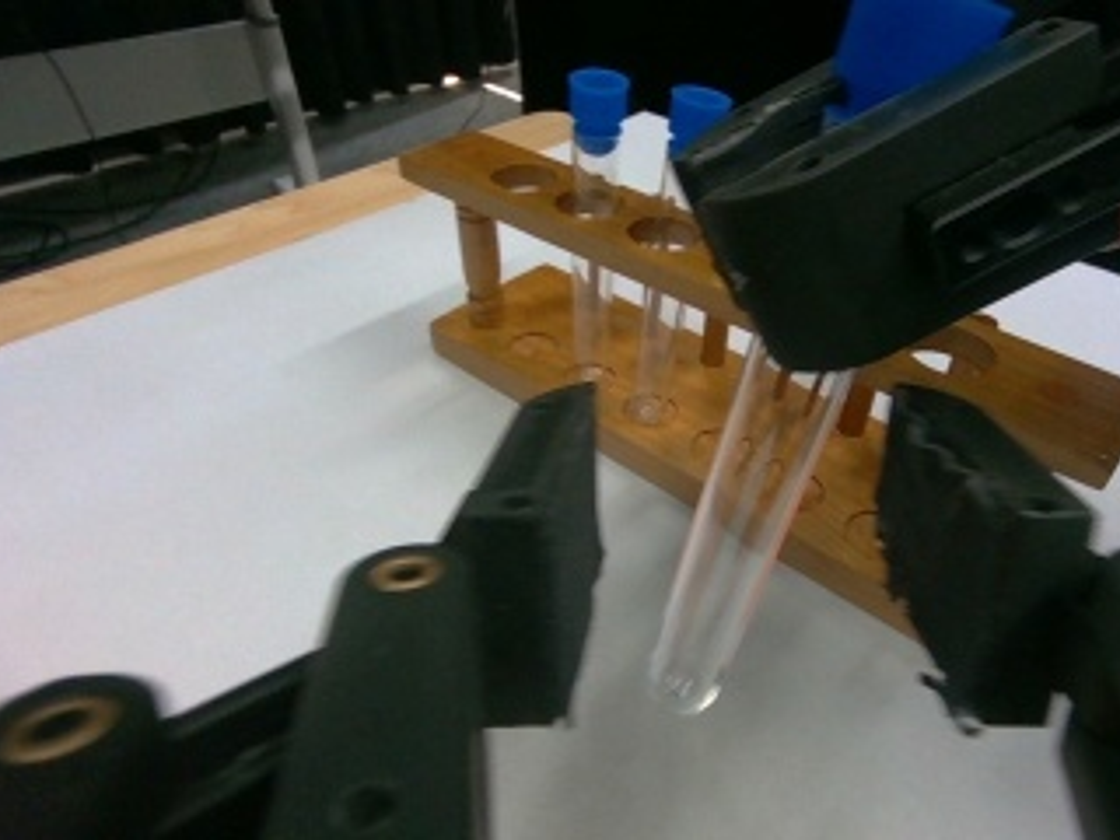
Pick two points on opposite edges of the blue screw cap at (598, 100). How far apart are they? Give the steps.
True span ≈ 2.3 cm
Edge pixels: (598, 68), (598, 152)
Span in the image = 152 - 68 = 84 px
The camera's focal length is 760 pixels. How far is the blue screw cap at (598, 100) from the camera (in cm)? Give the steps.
Depth = focal length * true span / span in the image = 760 * 2.3 / 84 = 20.8 cm
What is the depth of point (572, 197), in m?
0.247
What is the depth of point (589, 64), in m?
1.324
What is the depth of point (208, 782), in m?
0.062
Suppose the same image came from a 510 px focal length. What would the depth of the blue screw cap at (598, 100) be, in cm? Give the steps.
Depth = focal length * true span / span in the image = 510 * 2.3 / 84 = 14.0 cm
